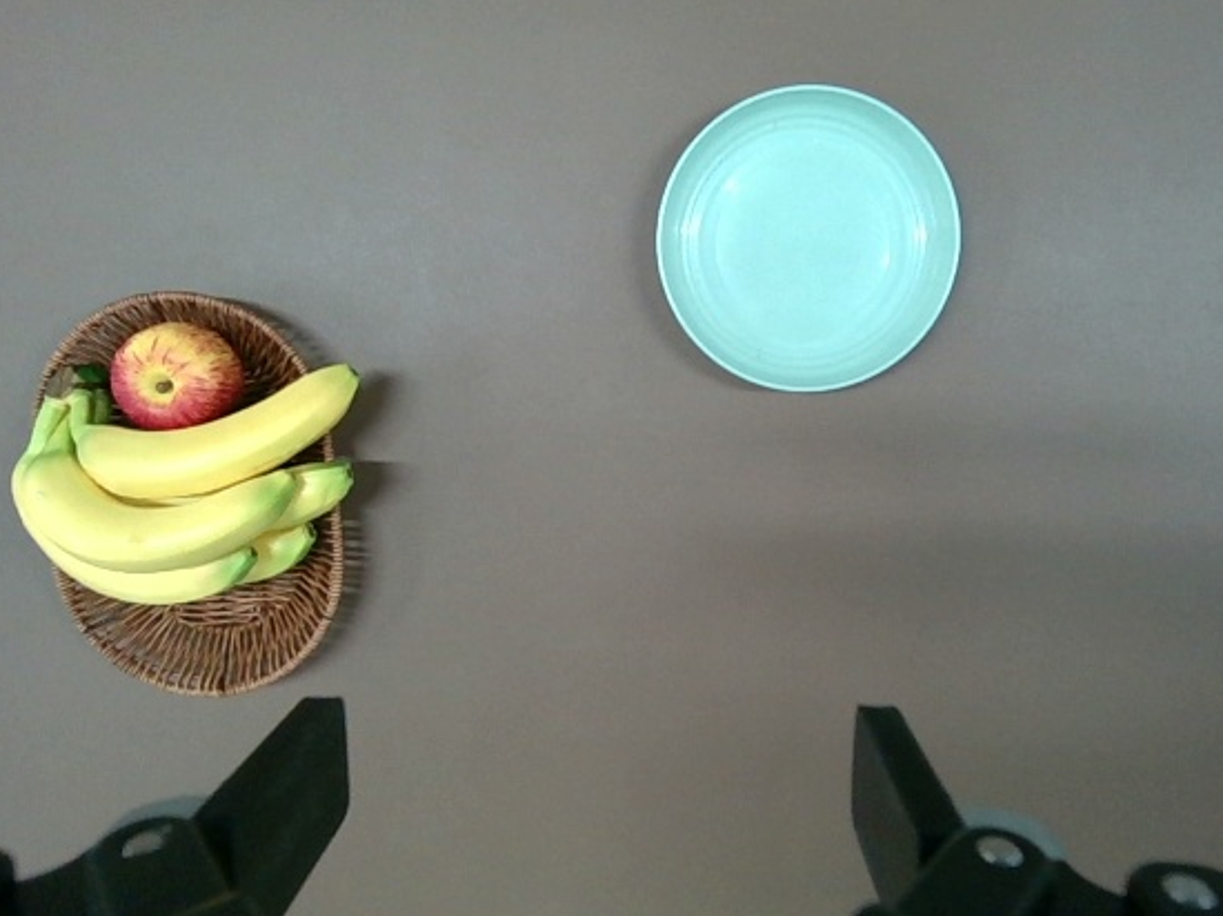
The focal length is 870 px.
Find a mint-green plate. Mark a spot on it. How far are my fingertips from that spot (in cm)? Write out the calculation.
Where the fingertips would meet: pixel (602, 753), depth ≈ 16.4 cm
Mint-green plate: pixel (810, 216), depth ≈ 58.3 cm
Ahead = object depth − fingertip depth = 58.3 − 16.4 = 41.9 cm
Right of the fingertips ≈ 11.5 cm
Down from the fingertips ≈ -20.5 cm
Straight-line distance = √(ahead² + right² + down²) = √(41.9² + 11.5² + (-20.5)²) = 48.0 cm
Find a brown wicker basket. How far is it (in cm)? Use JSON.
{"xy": [236, 641], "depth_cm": 61.0}
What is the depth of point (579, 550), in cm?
61.3
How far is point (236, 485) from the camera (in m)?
0.535
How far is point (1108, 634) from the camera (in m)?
0.614
